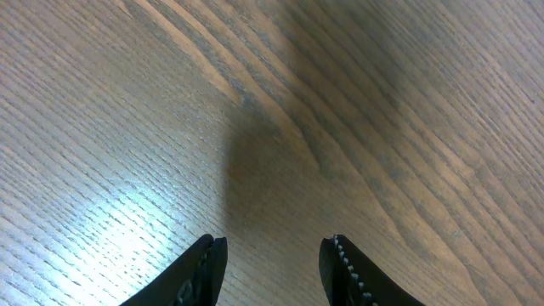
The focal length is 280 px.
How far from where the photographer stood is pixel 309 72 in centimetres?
16.9

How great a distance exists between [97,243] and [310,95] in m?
0.15

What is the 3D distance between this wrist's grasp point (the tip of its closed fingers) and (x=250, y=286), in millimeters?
82

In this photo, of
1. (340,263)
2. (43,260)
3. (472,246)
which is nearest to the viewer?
(340,263)

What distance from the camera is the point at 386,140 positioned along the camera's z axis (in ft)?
0.59

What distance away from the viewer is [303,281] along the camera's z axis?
0.554 ft

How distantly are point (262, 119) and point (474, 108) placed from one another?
0.15 m

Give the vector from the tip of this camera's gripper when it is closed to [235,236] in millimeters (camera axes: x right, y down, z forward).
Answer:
(-22, 15, 65)

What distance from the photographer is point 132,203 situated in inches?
5.90

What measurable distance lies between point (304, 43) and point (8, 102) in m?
0.16

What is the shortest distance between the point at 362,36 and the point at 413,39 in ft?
0.12

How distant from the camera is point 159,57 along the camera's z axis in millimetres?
152

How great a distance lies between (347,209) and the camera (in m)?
0.17

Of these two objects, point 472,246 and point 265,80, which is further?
point 472,246

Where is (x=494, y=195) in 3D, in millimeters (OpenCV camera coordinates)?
(158, 30, 195)

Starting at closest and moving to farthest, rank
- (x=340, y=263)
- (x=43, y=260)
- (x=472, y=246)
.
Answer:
(x=340, y=263)
(x=43, y=260)
(x=472, y=246)

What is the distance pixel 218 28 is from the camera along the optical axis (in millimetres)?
158

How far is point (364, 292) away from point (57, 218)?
0.509 feet

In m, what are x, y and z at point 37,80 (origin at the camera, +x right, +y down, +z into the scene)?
(-0.122, -0.038, 0.141)

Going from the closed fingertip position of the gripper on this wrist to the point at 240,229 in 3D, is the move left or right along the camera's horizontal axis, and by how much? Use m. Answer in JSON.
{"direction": "left", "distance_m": 0.019}

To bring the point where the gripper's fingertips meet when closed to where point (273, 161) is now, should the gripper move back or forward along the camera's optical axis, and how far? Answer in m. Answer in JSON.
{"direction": "forward", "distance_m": 0.069}

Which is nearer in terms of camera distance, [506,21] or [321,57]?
[321,57]

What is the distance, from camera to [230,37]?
0.16m

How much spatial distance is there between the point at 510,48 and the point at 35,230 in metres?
0.32

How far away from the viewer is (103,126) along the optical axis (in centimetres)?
14.7

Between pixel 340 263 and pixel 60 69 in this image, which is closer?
pixel 340 263

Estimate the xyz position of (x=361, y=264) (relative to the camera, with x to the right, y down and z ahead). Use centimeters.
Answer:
(2.3, 3.0, 7.4)
